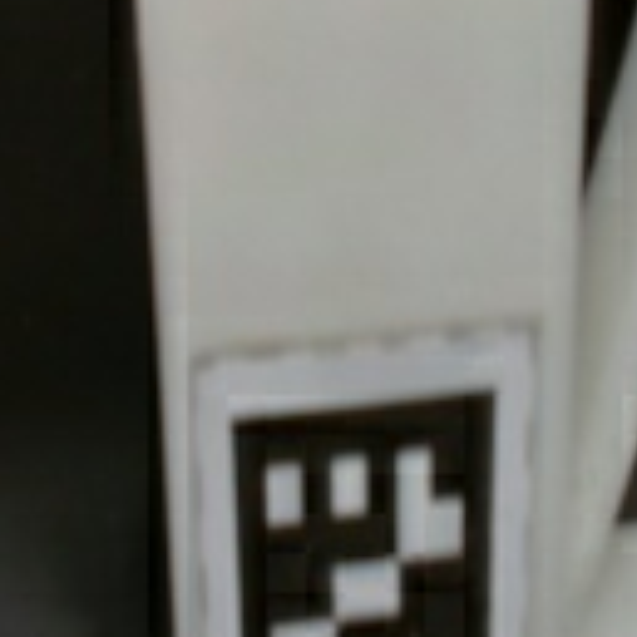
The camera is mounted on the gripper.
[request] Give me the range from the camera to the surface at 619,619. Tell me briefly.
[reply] 7.7 centimeters or so.
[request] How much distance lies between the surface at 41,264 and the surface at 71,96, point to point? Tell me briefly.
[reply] 1.1 centimeters or so.
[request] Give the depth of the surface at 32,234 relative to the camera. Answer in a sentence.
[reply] The surface at 32,234 sits about 8.2 centimeters away.
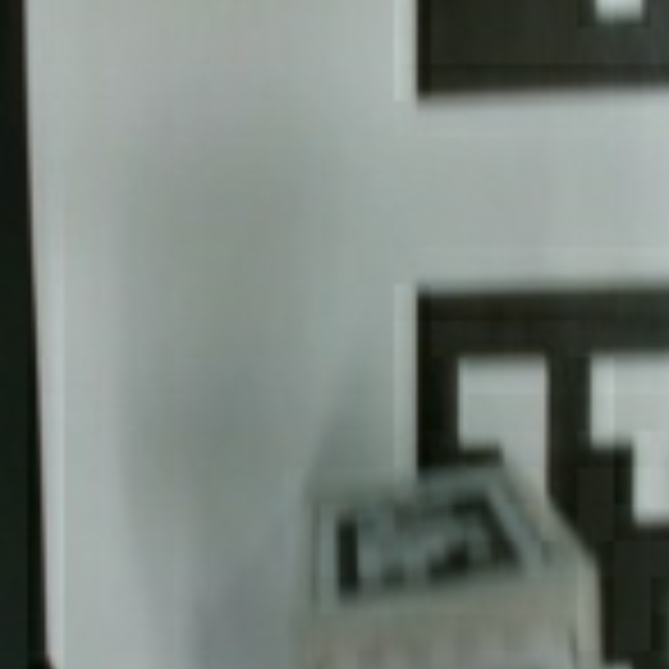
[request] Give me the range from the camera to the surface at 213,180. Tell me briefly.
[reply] 9.8 centimeters or so.
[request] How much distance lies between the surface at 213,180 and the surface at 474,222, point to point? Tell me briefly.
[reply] 3.6 centimeters or so.
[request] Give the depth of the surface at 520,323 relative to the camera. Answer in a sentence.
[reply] The surface at 520,323 sits about 10.0 centimeters away.
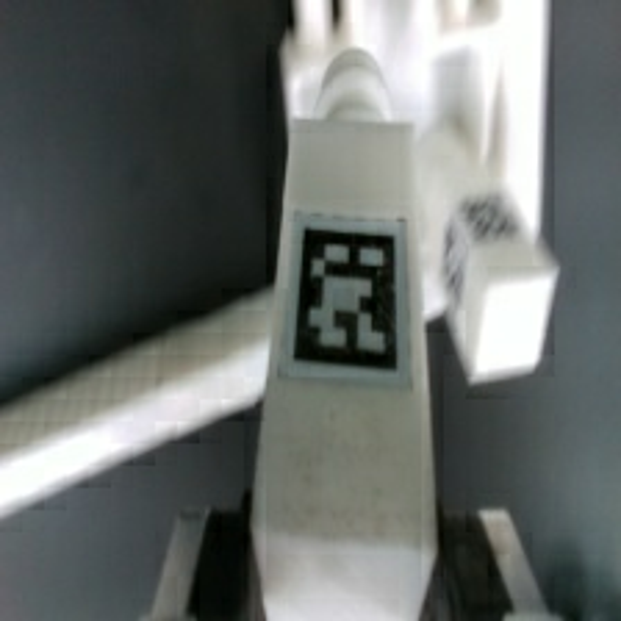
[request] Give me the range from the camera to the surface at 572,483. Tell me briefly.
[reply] 39.5 centimeters or so.
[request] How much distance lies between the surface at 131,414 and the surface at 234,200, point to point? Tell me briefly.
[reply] 9.5 centimeters or so.
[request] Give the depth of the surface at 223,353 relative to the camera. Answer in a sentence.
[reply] The surface at 223,353 sits about 26.4 centimeters away.
